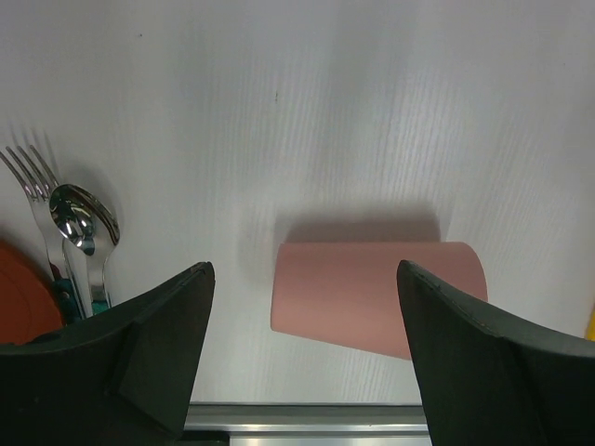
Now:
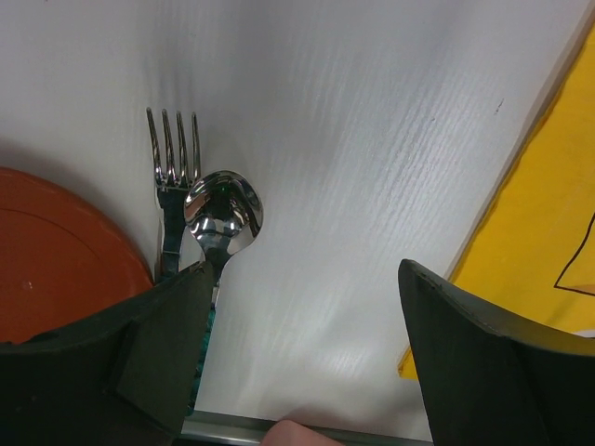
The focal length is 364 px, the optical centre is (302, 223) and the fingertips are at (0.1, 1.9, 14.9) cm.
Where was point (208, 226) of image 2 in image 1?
[72, 230]
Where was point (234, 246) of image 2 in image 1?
[101, 244]
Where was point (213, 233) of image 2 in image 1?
[79, 236]
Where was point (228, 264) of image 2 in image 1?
[107, 262]
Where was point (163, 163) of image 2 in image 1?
[26, 181]
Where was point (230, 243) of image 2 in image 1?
[94, 242]
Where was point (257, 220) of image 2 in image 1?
[105, 216]
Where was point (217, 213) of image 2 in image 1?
[68, 215]
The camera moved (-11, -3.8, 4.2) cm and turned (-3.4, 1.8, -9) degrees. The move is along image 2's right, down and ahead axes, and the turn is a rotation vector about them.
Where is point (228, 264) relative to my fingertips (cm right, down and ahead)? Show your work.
In image 1: (107, 262)
Lens distortion: small
With the camera's turn undone = (107, 262) rotated by (3.4, -1.8, 9) degrees = (90, 209)
Disparity in x = 90 - 228 = -138 px
Pixels from centre = 90 - 302 = -212 px
Depth = (focal length * move right - pixels from centre * move ahead) / disparity = (364 * (-11) - (-212) * 4.2) / (-138) = (-4004 - (-890.4)) / (-138) = -3113.6 / (-138) = 22.6 cm
Right of the camera = (x - centre x) * depth / focal length = (228 - 302) * 22.6 / 364 = -4.6 cm
Down from the camera = (y - centre y) * depth / focal length = (264 - 223) * 22.6 / 364 = 2.5 cm
From the fingertips = (right, down, depth) - fingertips = (-4.6, 2.5, 22.6) - (0.1, 1.9, 14.9) = (-4.7, 0.6, 7.7) cm
Between the fingers? no
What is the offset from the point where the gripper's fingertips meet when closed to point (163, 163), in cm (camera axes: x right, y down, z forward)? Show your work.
In image 1: (26, 181)
Lens distortion: small
With the camera's turn undone = (26, 181) rotated by (3.4, -1.8, 9) degrees = (16, 112)
Disparity in x = 16 - 163 = -147 px
Pixels from centre = 16 - 302 = -286 px
Depth = (focal length * move right - pixels from centre * move ahead) / disparity = (364 * (-11) - (-286) * 4.2) / (-147) = (-4004 - (-1201.2)) / (-147) = -2802.8 / (-147) = 19.1 cm
Right of the camera = (x - centre x) * depth / focal length = (163 - 302) * 19.1 / 364 = -7.3 cm
Down from the camera = (y - centre y) * depth / focal length = (163 - 223) * 19.1 / 364 = -3.1 cm
From the fingertips = (right, down, depth) - fingertips = (-7.3, -3.1, 19.1) - (0.1, 1.9, 14.9) = (-7.4, -5.0, 4.2) cm
Between the fingers? no
